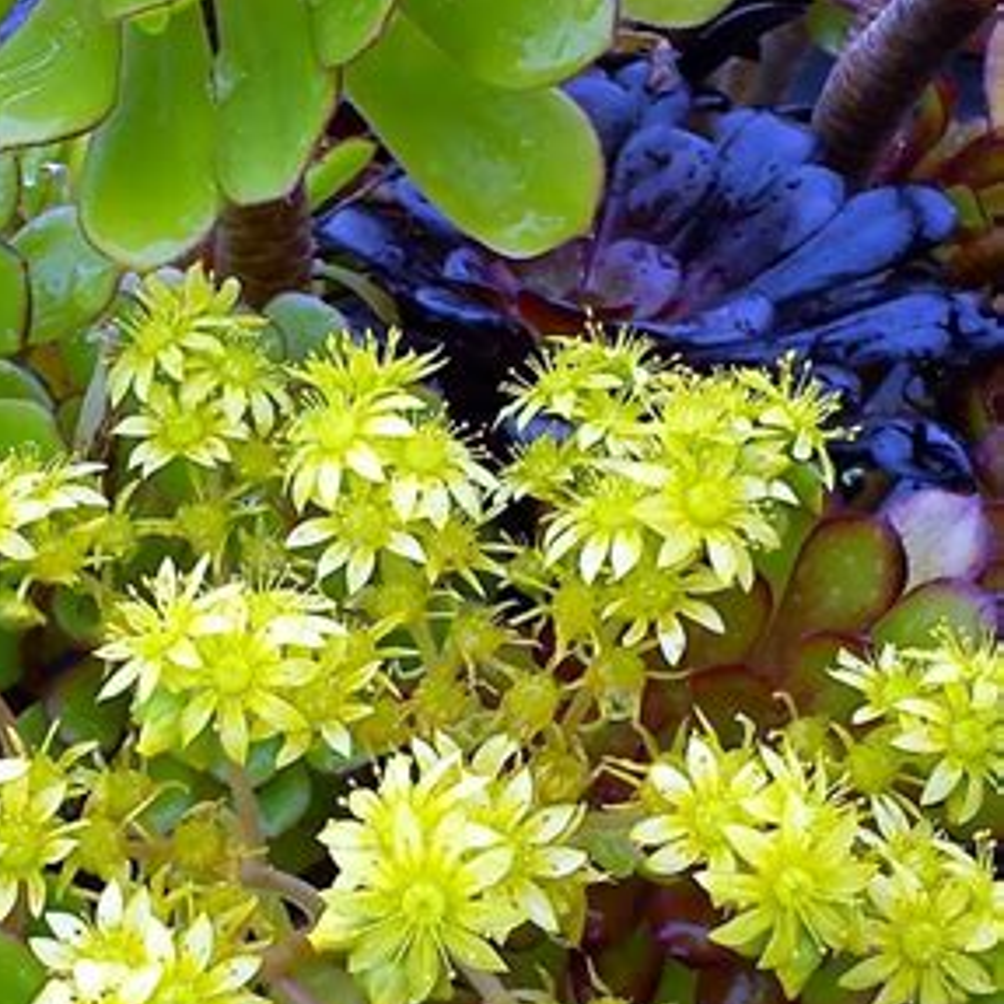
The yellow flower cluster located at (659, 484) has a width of 4.9 cm.
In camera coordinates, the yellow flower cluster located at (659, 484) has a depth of 48.8 cm.
